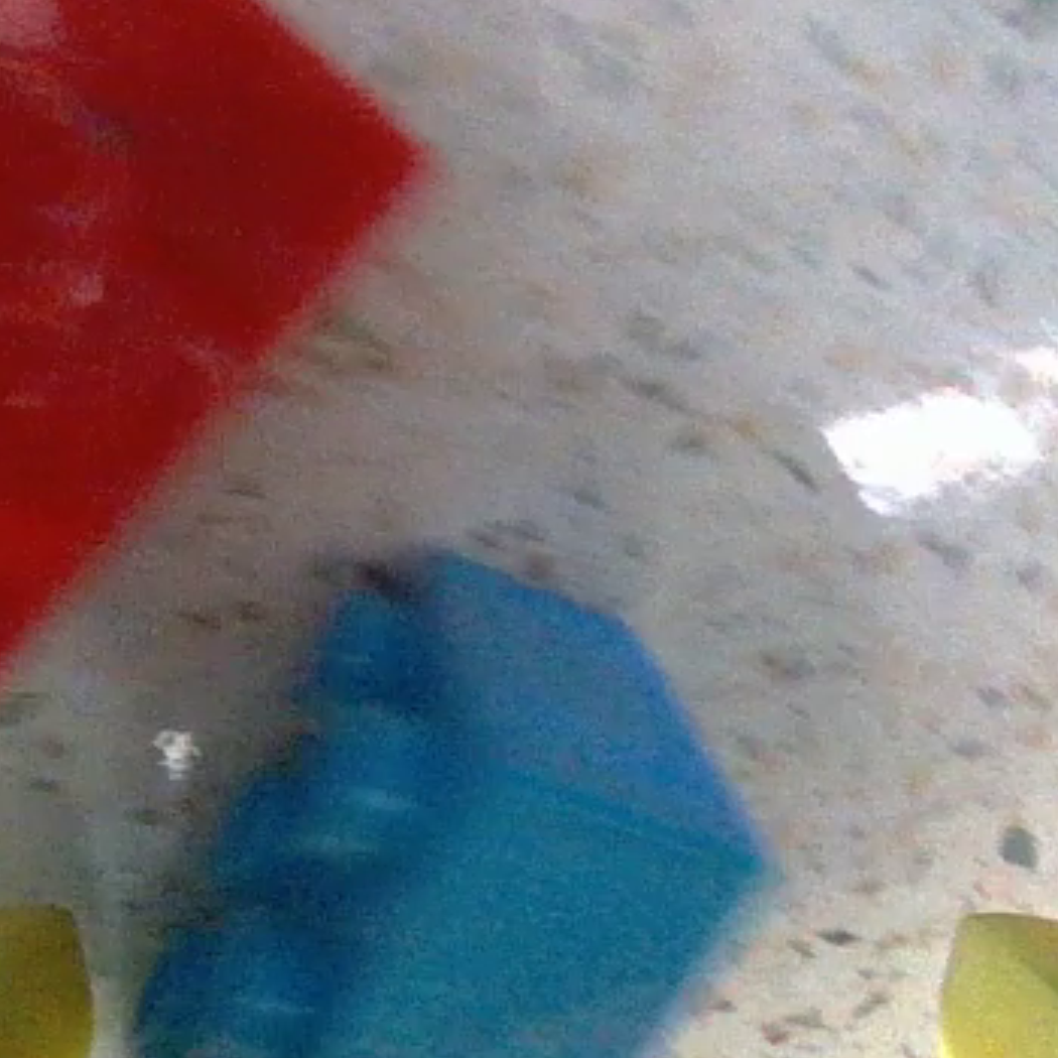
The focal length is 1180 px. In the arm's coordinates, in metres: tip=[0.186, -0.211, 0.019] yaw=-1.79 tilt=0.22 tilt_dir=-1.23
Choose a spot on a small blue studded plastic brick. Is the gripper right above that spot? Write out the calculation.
Small blue studded plastic brick: pixel (436, 878)
Where the gripper would land: (511, 971)
Gap right in the image ≈ -0.008 m
Gap up in the image ≈ 0.026 m
Image right, in the arm's axes = (cos(yaw), sin(yaw)) = (cos(-1.79), sin(-1.79)) = (-0.217, -0.976)
Image up, in the arm's axes = (-sin(yaw), cos(yaw)) = (0.976, -0.217)
Move = gap right · image right + gap up · image up = -0.008 · (-0.217, -0.976) + 0.026 · (0.976, -0.217) = (0.027, 0.002) m
Target = tip + move = (0.186, -0.211) + (0.027, 0.002) = (0.213, -0.209) m
Length of the move = √(0.027² + 0.002²) = 0.027 m
Lined up (within 0.02 m)? 0.027 ≥ 0.02, so no
